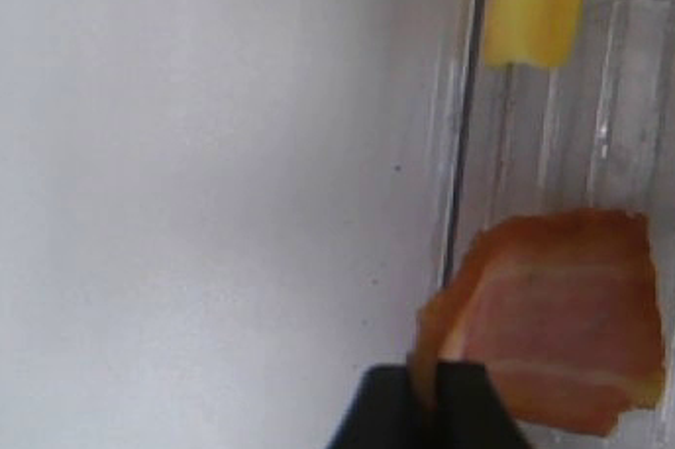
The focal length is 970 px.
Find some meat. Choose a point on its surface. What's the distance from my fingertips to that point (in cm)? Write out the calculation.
Where the fingertips would meet: at (417, 434), depth ≈ 12.1 cm
Meat: at (550, 300), depth ≈ 20.4 cm
Forward = object depth − fingertip depth = 20.4 − 12.1 = 8.3 cm
Right of the fingertips ≈ 2.8 cm
Down from the fingertips ≈ -0.6 cm
Total distance = √(forward² + right² + down²) = √(8.3² + 2.8² + (-0.6)²) = 8.8 cm
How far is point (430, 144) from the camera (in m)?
0.202
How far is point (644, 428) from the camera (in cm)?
21.7
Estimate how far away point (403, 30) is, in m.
0.198
